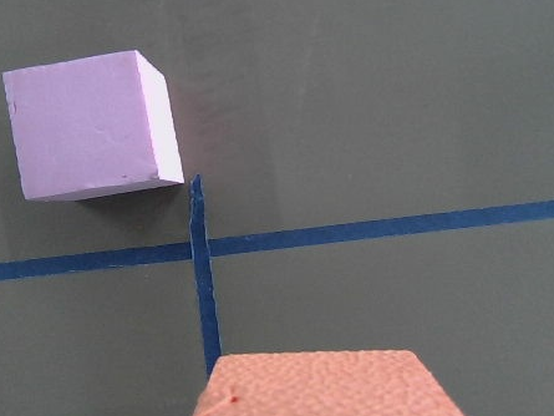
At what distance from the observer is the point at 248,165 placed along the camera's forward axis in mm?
317

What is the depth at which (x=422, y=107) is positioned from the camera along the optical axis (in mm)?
316

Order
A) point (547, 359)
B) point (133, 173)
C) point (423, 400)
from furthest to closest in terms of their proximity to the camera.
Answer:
point (547, 359) > point (133, 173) > point (423, 400)

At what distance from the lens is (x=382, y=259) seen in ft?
1.035

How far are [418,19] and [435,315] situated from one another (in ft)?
0.534

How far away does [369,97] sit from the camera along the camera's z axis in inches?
12.47

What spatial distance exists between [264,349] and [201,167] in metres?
0.105

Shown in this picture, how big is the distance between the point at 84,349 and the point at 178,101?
5.68 inches

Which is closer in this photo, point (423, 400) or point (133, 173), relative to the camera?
point (423, 400)

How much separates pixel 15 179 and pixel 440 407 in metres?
0.269

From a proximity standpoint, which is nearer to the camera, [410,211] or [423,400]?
[423,400]

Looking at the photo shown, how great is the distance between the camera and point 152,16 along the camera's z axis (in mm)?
319

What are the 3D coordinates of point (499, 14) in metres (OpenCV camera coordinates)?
(0.123, -0.107, 0.316)

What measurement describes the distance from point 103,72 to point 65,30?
81 millimetres

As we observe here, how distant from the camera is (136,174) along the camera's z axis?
25.9cm

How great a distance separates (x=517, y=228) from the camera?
1.031ft

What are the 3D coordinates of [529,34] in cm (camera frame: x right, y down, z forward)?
(13.9, -9.6, 31.6)

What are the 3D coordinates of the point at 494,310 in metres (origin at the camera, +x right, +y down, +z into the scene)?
(0.118, 0.056, 0.314)

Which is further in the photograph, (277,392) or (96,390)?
(96,390)

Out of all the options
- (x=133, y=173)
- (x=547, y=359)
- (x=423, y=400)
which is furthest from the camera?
(x=547, y=359)

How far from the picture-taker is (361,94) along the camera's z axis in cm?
31.7

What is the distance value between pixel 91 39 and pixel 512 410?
1.004ft

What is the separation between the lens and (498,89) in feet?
1.035
